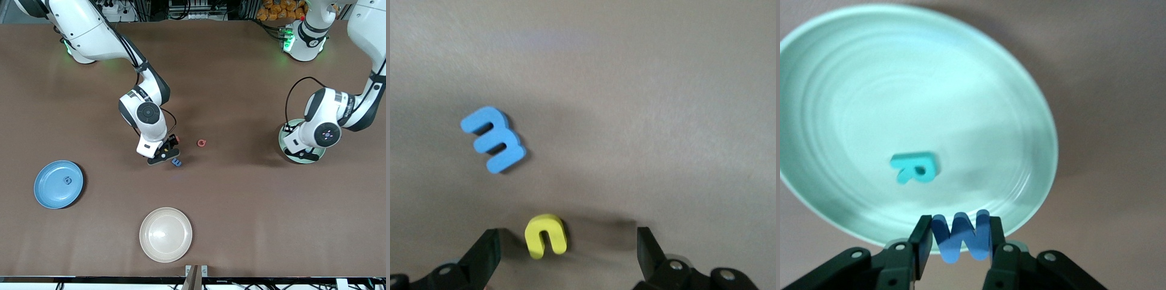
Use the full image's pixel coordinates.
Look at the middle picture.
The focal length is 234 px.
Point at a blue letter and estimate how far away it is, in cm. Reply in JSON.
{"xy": [492, 139], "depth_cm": 13.4}
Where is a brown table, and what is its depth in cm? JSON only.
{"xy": [661, 108], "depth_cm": 14.5}
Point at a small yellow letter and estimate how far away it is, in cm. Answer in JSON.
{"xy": [546, 222], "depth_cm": 14.1}
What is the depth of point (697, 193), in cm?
15.1
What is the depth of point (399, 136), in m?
0.140
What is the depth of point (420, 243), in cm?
14.6
